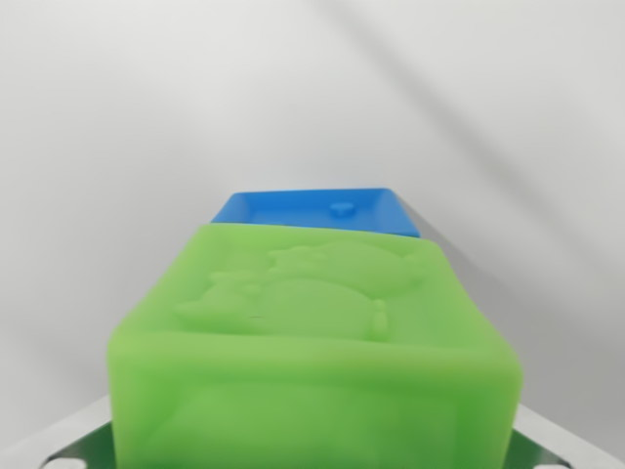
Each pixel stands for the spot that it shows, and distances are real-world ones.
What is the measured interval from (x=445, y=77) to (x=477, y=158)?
2.8cm

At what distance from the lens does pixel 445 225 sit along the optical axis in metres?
0.167

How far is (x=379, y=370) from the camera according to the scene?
2.63 inches

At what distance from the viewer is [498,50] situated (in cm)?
15.2

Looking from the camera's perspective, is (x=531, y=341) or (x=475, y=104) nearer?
(x=475, y=104)

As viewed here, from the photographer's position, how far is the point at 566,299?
6.89 inches

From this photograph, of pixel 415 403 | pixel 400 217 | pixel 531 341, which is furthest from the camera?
pixel 531 341

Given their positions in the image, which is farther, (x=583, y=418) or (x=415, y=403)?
(x=583, y=418)

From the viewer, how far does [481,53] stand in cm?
15.2

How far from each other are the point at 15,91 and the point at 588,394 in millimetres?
222

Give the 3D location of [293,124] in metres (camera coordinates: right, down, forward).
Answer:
(-0.008, -0.036, 0.158)

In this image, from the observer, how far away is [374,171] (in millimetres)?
162

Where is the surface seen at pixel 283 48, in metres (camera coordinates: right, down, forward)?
(-0.011, -0.057, 0.151)

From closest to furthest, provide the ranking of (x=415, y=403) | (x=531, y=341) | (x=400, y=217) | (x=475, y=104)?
(x=415, y=403), (x=400, y=217), (x=475, y=104), (x=531, y=341)

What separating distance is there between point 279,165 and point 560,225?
96 millimetres

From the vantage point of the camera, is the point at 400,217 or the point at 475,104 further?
the point at 475,104

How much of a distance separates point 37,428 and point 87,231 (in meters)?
0.082

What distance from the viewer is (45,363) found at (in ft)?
0.589

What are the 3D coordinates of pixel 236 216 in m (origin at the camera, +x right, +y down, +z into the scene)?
(-0.023, -0.006, 0.139)

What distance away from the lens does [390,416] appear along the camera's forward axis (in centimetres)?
6.9

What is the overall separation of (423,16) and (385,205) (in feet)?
0.190

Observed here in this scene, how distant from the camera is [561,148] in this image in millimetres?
161

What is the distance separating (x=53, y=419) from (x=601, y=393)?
0.671ft
